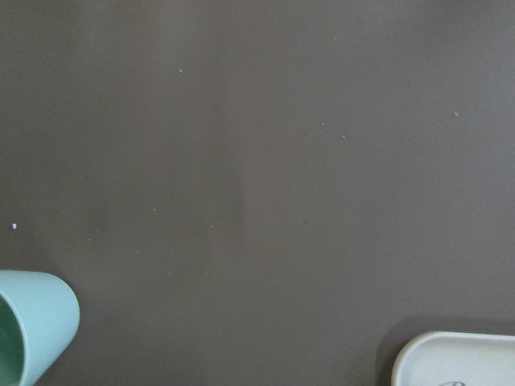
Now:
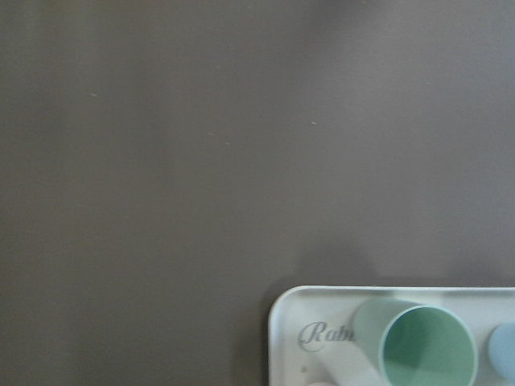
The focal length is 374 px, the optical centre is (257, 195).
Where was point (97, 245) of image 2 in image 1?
[50, 248]
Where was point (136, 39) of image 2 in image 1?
out of view
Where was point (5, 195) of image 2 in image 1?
out of view
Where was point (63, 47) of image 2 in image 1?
out of view
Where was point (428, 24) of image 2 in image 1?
out of view
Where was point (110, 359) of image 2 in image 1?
out of view
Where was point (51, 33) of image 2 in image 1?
out of view
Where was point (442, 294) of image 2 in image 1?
out of view
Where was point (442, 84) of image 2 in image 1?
out of view
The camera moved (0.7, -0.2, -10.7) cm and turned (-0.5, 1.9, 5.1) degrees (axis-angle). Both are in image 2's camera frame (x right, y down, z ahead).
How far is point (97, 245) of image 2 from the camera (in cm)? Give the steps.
Match in image 1: (50, 248)
Lens distortion: small
Corrected for the turn = (50, 248) rotated by (0.5, -1.9, -5.1) degrees = (39, 265)
Shift in x = 39 - 97 = -58 px
Pixels from centre = 39 - 257 = -218 px
Depth = (focal length * move right - pixels from centre * move ahead) / shift = (374 * 0.7 - (-218) * (-10.7)) / (-58) = (261.8 - 2332.6) / (-58) = -2070.8 / (-58) = 35.7 cm
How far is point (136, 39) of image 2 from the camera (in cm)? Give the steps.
Match in image 1: out of view, so can't triangulate
Depth by eye ≈ 38.0 cm
